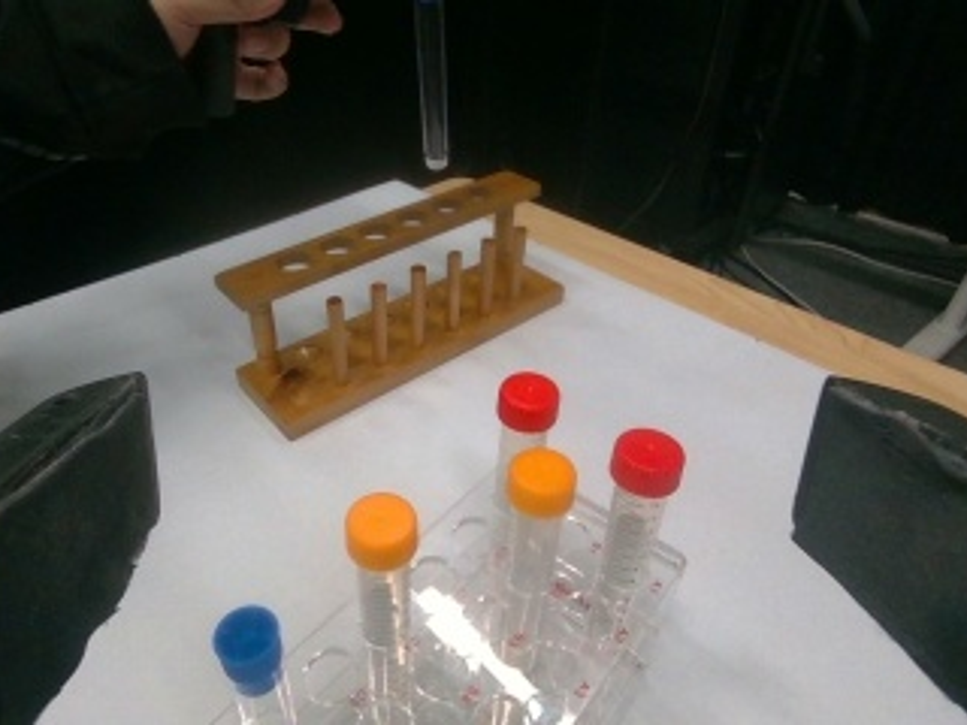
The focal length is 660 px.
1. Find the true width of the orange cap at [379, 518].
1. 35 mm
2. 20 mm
2
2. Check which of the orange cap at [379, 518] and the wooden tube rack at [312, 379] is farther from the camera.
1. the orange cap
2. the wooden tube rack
2
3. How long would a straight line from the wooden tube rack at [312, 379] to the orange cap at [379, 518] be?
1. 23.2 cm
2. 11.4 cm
1
